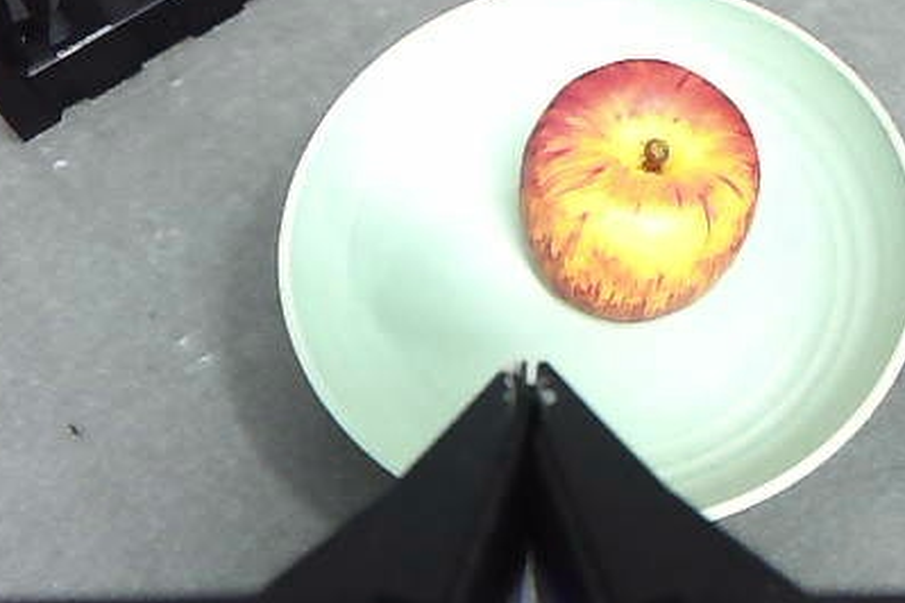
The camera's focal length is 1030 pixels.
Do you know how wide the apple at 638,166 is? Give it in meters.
0.071 m
